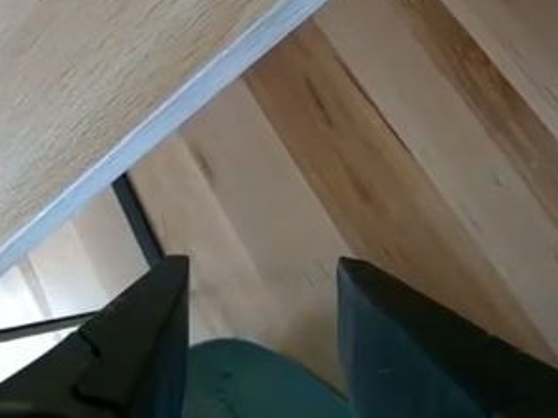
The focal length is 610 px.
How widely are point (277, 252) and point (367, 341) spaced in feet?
0.642

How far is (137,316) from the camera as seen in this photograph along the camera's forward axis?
0.259ft

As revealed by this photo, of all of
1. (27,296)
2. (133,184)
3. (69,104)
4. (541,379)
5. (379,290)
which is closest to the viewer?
(541,379)

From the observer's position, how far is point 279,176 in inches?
11.21

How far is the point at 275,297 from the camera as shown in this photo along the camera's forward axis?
11.31 inches

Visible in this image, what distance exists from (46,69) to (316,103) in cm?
14.6

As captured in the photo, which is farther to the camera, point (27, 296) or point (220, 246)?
point (27, 296)

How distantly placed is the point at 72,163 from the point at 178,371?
7.5 cm

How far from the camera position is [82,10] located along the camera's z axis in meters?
0.145

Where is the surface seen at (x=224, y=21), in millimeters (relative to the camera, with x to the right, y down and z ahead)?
(-12, -39, 126)

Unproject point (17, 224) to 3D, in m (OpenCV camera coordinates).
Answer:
(-0.070, 0.004, 0.157)

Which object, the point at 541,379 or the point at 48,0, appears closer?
the point at 541,379

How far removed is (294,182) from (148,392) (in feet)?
0.699

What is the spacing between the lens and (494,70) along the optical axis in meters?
0.240

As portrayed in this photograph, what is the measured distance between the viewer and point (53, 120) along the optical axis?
0.150 m

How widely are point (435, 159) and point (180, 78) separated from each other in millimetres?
146

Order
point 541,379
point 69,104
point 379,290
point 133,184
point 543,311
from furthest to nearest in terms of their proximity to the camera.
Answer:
point 133,184 → point 543,311 → point 69,104 → point 379,290 → point 541,379

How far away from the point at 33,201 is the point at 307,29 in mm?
165

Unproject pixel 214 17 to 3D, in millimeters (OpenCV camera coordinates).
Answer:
(-14, -40, 127)

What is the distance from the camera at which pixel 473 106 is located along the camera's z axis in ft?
0.798

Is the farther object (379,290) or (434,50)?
(434,50)

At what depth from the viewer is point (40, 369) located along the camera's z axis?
6.5 cm

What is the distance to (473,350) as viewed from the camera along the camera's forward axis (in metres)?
0.074
